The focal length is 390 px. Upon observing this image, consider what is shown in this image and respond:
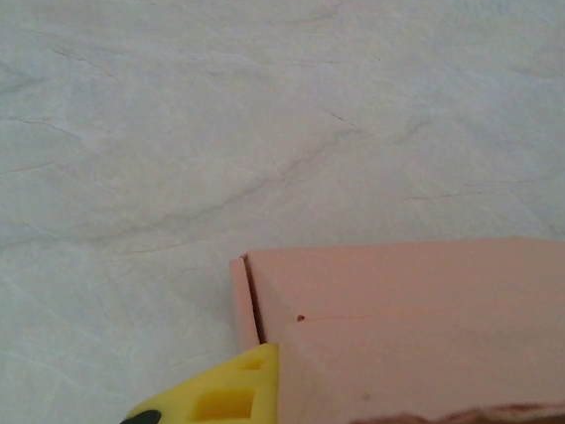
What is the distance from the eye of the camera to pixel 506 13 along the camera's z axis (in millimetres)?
385

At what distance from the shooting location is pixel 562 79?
33.9cm

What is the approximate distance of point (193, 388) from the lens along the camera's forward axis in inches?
2.74

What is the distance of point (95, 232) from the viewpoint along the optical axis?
194 mm

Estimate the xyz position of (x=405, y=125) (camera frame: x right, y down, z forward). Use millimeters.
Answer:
(86, -60, 274)

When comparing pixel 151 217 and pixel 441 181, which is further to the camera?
pixel 441 181

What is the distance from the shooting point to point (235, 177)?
0.743ft

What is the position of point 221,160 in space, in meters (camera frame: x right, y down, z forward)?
(-0.036, -0.030, 0.231)

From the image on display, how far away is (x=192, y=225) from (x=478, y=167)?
0.193 meters

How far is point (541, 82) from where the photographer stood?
33.1 centimetres

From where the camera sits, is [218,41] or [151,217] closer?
[151,217]

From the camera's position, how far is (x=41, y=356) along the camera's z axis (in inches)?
6.32

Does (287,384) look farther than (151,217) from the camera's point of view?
No

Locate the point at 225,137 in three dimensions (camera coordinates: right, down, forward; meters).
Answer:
(-0.035, -0.046, 0.241)

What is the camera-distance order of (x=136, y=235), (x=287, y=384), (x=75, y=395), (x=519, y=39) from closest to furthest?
(x=287, y=384) < (x=75, y=395) < (x=136, y=235) < (x=519, y=39)

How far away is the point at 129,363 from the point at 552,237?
25.0 cm

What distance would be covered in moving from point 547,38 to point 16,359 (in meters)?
0.479

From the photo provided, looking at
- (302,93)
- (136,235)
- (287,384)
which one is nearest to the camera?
(287,384)

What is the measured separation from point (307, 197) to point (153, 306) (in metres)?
0.103

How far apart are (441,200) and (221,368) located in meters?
0.203

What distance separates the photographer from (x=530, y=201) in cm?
25.5

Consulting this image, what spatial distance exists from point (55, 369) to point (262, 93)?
0.654 ft

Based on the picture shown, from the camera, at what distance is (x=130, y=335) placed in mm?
171
